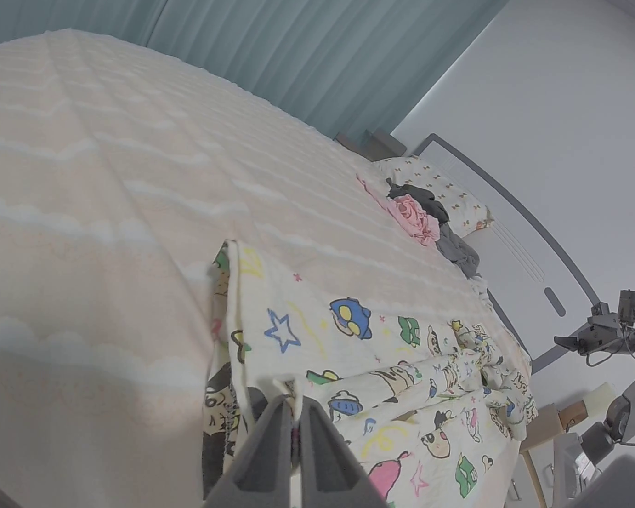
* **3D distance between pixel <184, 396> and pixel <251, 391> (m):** 0.038
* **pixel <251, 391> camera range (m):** 0.085
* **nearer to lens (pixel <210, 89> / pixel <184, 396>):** pixel <184, 396>
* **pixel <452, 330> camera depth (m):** 0.375
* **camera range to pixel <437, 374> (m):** 0.189
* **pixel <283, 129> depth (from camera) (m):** 0.694
